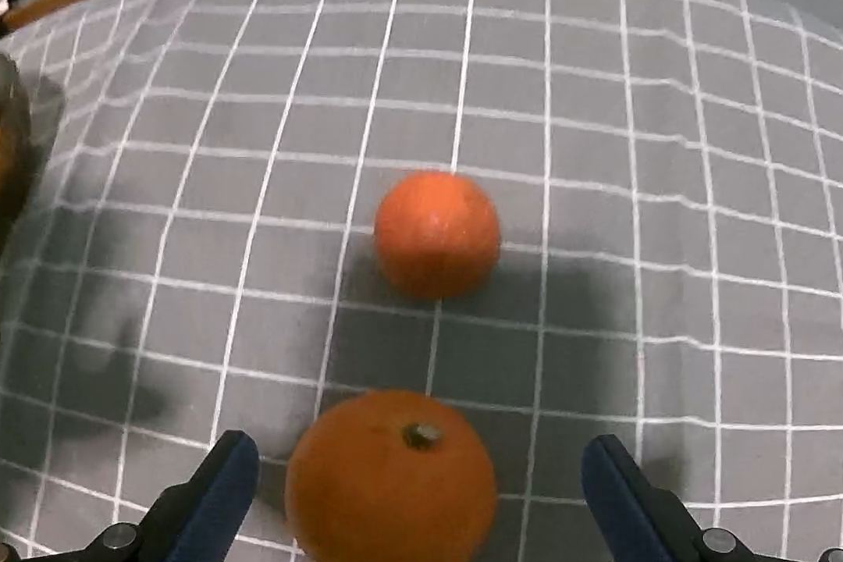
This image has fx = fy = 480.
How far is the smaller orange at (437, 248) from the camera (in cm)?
16.4
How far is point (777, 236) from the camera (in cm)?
18.2
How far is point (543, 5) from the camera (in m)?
0.21
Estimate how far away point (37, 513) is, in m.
0.15
